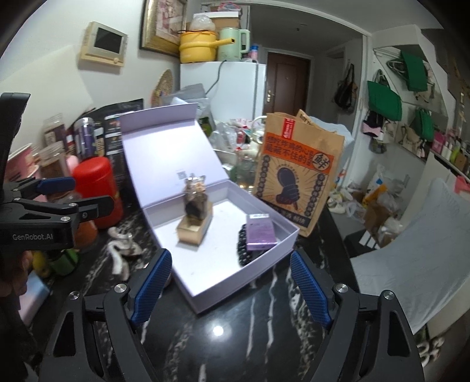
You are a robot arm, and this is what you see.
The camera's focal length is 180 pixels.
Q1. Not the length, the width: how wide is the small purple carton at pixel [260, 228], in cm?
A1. roughly 4.9 cm

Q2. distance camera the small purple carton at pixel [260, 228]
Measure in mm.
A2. roughly 323 mm

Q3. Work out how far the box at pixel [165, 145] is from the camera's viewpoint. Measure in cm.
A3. roughly 41.6 cm

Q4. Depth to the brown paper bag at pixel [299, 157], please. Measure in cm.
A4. roughly 31.2 cm

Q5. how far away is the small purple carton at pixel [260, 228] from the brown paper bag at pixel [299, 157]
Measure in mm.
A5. roughly 151 mm

